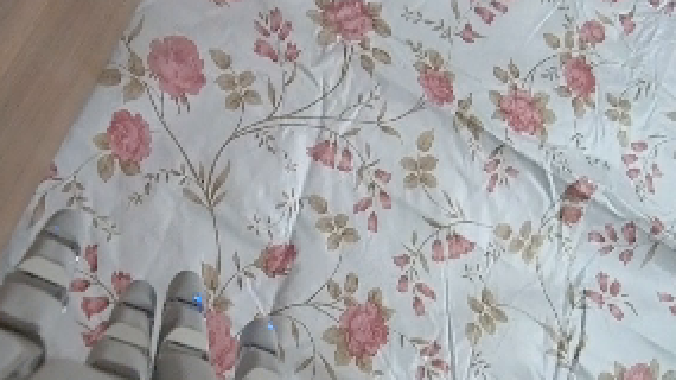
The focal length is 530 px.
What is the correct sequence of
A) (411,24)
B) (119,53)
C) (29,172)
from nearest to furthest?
(29,172) < (119,53) < (411,24)

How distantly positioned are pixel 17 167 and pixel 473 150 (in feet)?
1.66

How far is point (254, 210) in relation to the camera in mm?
572

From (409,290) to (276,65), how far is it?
0.28m

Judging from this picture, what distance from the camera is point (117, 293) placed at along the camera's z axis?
490 mm

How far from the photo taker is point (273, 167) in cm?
59.0

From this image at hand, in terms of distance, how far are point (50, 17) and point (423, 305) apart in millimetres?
456

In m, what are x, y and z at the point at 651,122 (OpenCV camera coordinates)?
(0.402, -0.073, 0.796)

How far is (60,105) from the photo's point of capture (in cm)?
44.3

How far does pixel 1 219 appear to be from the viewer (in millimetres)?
406

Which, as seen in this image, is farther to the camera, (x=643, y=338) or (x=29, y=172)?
(x=643, y=338)

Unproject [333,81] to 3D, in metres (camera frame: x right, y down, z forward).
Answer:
(-0.011, -0.110, 0.633)

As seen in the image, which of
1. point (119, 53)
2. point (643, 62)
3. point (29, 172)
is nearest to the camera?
point (29, 172)

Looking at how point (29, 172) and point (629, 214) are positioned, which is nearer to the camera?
point (29, 172)

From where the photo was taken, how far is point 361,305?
588 millimetres

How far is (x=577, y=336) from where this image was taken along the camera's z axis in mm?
677

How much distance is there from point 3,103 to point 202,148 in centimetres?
23.7

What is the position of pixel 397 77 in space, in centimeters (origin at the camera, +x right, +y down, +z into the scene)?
(6.2, -11.7, 66.4)

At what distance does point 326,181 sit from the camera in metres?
0.61

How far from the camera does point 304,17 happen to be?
63.5 centimetres

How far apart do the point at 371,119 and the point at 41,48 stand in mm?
372

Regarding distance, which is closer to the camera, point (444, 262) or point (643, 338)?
point (444, 262)

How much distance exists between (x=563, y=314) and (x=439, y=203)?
0.646 ft
